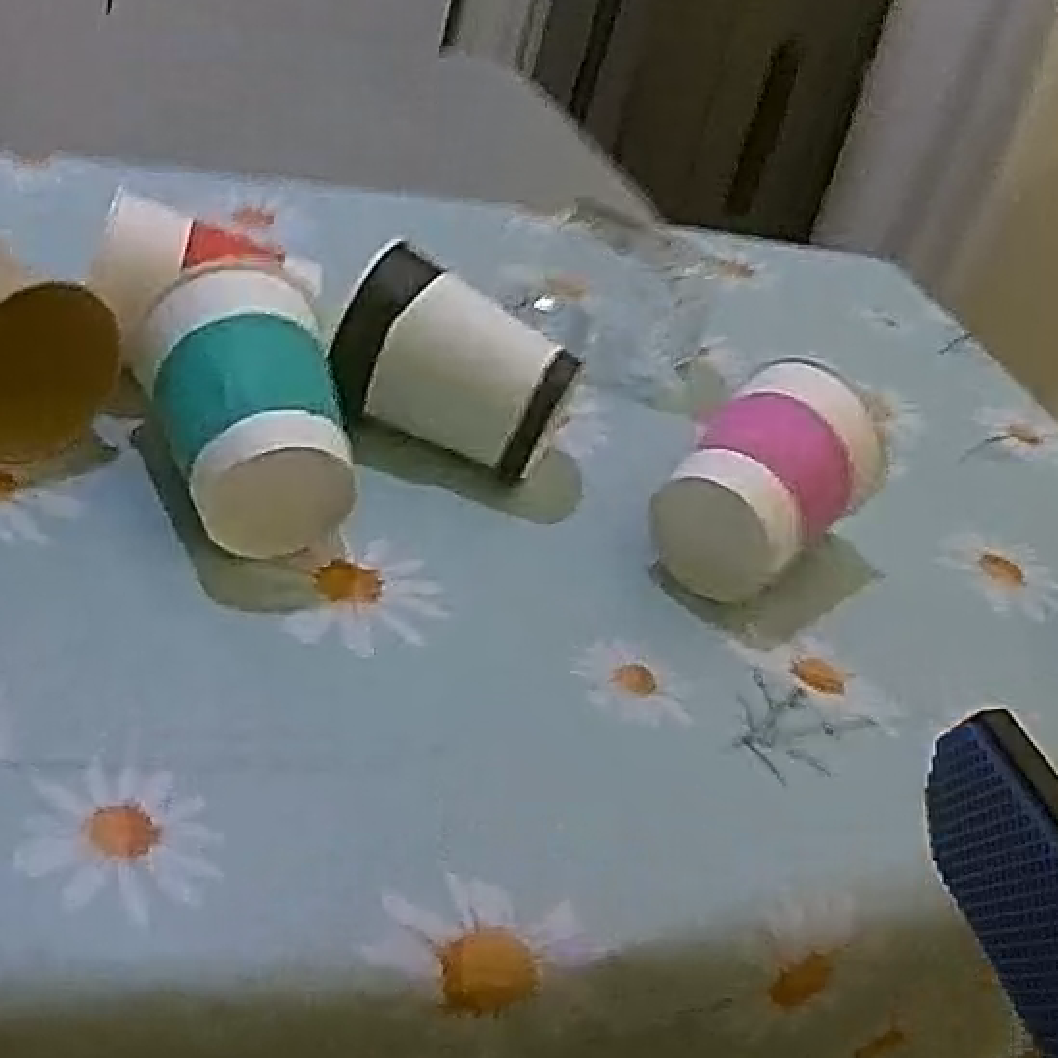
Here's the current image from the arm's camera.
What's the range from the camera to the teal-banded cup @ 224,353, in inches? Round it. Leave out the unit.
16

Give me the range from the camera to the pink-sleeved cup @ 793,449. Report lengths in inches. Round it. Leave out the unit.
17

Tell me if the teal-banded cup @ 224,353 is wider than 4 in. Answer yes or no.
No.

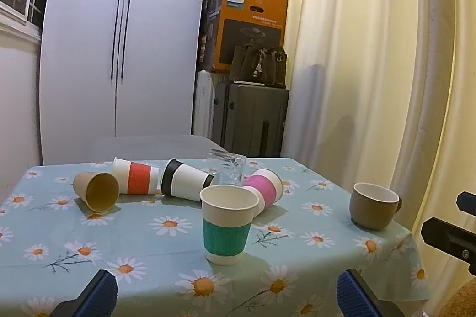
What's the range from the camera to the teal-sleeved paper cup @ 228,240, in inches? Round it. Leave out the unit.
14

Give me the range from the camera to the brown mug @ 373,203. Report lengths in inches. Round it. Leave out the unit.
19

Tell me if the teal-sleeved paper cup @ 228,240 is wider than 5 in. Answer yes or no.
No.

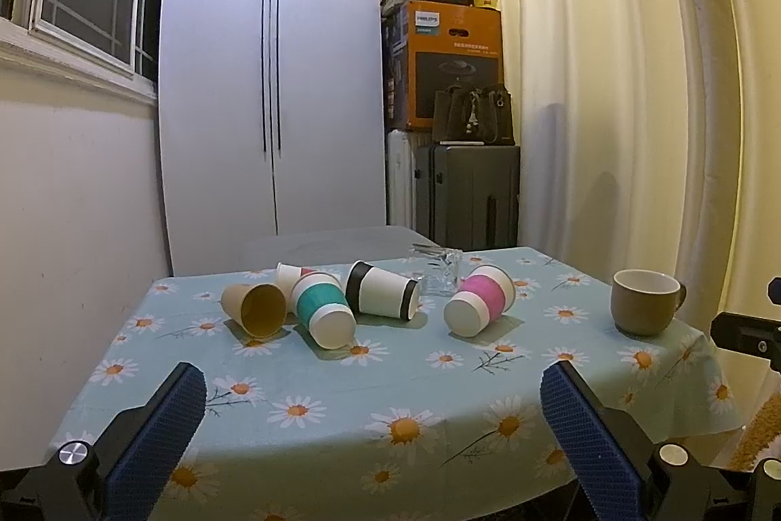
What's the range from the camera to the brown cup @ 647,299, in inches? Round it. Leave out the unit.
18

Give me the range from the camera to the teal-banded cup @ 319,299. Report lengths in inches. Round it. Leave out the unit.
20

